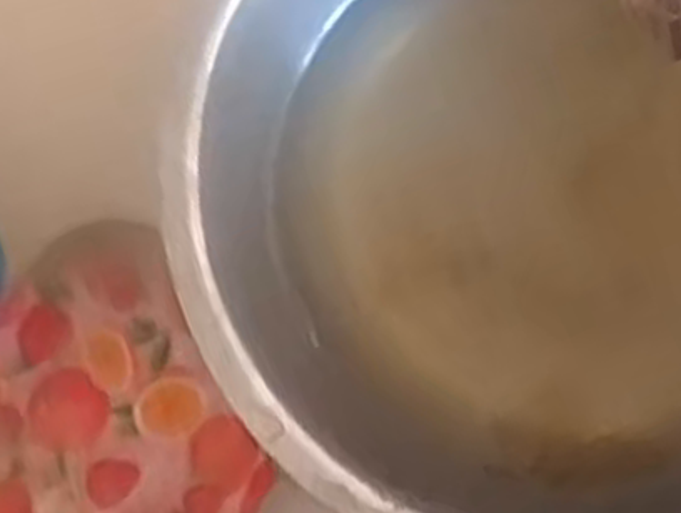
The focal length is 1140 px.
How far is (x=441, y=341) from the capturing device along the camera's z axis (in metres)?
0.64

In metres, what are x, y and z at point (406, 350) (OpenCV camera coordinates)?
(0.037, 0.050, 0.635)

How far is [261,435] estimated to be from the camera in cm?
51.0

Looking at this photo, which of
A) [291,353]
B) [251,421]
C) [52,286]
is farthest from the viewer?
[52,286]

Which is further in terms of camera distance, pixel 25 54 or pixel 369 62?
pixel 25 54

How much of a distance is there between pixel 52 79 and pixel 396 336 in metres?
0.26

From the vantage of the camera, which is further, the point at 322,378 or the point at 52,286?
the point at 52,286

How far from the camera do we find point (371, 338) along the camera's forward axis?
62.8 cm

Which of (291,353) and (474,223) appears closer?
(291,353)

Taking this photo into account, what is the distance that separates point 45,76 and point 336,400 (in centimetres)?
27.1

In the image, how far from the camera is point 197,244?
1.730 feet

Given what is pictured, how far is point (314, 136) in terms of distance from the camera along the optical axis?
0.63 meters

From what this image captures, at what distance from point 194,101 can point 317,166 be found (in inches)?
4.34

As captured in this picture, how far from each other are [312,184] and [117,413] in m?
0.17

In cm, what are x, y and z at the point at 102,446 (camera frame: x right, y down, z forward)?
(-12.7, 10.1, 66.3)

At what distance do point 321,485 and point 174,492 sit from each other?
0.567 feet

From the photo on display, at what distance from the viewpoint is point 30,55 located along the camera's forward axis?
710 mm

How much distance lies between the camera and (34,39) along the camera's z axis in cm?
71.2

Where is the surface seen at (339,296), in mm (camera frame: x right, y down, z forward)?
(1, 21, 627)

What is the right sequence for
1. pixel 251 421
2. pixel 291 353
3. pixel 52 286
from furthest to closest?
pixel 52 286 > pixel 291 353 > pixel 251 421

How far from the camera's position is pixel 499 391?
0.65m

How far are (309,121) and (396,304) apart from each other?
112 mm

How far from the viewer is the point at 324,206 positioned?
0.63m
